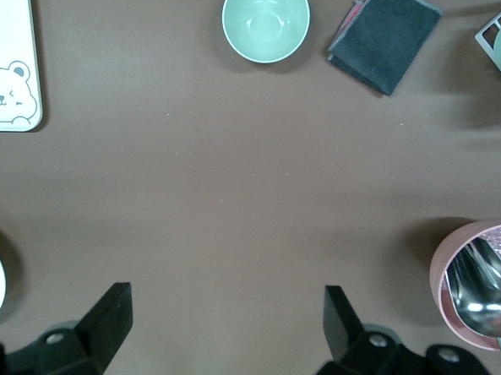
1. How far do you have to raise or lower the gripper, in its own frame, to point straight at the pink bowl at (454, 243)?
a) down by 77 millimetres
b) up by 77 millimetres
a)
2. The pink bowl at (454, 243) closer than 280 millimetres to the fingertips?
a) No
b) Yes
a)
